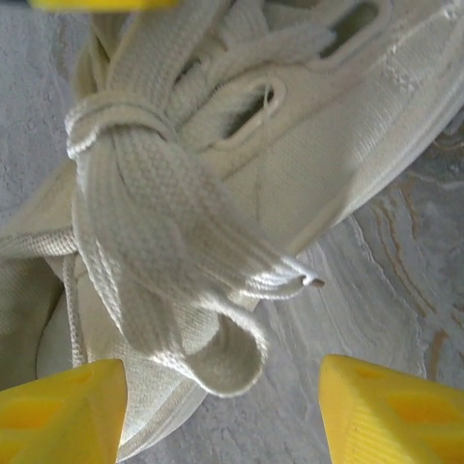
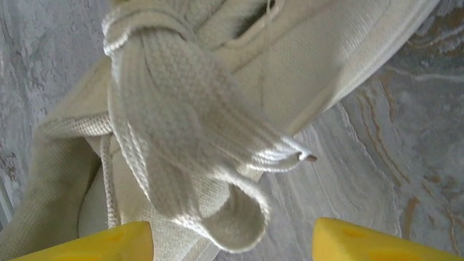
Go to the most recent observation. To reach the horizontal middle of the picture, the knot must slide right.
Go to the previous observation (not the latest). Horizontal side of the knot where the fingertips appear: right
